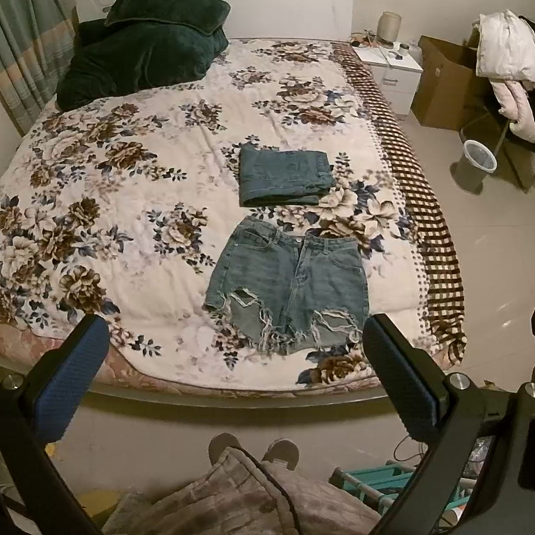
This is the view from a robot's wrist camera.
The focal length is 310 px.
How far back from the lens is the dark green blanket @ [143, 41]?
130.2 cm
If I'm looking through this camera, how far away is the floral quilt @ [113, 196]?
99.5 cm
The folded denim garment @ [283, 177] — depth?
93.1 cm
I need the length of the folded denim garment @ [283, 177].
31.0 cm
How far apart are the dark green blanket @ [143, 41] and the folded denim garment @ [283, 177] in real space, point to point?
106.1 cm
